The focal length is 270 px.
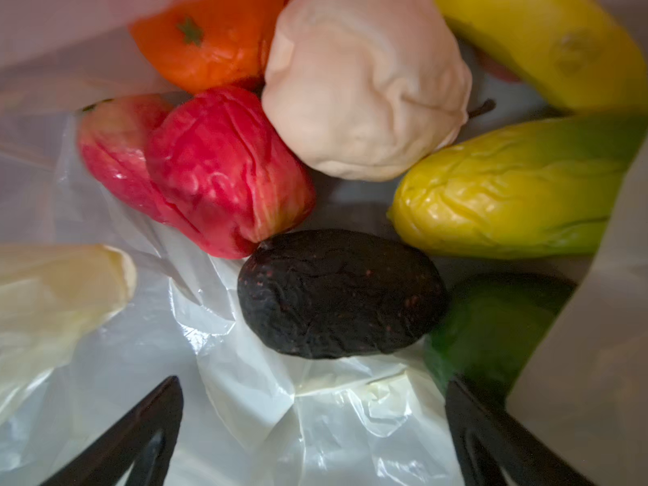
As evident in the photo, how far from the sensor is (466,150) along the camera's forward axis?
95 mm

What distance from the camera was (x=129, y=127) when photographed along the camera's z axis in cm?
12.1

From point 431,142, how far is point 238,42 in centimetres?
8.6

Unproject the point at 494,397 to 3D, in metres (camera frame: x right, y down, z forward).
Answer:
(0.053, 0.045, 0.089)

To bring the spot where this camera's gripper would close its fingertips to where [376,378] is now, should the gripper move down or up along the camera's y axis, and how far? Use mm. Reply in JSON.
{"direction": "down", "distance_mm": 21}

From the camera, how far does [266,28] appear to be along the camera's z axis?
109mm

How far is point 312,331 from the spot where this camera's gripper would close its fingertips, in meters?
0.019

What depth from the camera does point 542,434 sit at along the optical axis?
0.084 meters

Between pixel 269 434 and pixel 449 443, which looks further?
pixel 269 434

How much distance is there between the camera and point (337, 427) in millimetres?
163

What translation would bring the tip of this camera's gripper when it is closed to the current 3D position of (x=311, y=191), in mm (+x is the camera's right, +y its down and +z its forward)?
(0, -69, 23)

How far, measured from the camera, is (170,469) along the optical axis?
7.83 inches

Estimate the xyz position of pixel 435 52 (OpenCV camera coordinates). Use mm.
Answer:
(36, -57, 88)

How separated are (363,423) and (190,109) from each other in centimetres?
17.2

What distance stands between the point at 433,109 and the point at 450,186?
0.026 meters

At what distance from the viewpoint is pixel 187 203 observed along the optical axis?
4.14 inches

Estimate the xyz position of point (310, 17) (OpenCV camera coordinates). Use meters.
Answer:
(-0.004, -0.069, 0.087)

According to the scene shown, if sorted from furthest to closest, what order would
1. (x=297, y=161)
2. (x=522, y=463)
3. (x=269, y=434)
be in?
(x=269, y=434) → (x=297, y=161) → (x=522, y=463)

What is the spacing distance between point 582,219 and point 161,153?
146mm

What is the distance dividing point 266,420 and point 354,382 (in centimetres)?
6.7

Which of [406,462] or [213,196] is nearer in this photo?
[213,196]

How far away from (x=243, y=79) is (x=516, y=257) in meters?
0.126

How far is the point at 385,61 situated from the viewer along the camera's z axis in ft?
0.275

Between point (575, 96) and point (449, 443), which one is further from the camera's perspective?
point (449, 443)

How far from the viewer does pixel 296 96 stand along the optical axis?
0.299 feet

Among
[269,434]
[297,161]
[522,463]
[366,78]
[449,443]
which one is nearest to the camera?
[522,463]

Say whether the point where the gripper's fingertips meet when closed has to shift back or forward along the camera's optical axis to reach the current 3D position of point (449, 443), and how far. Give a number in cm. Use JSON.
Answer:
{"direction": "forward", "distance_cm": 5.1}
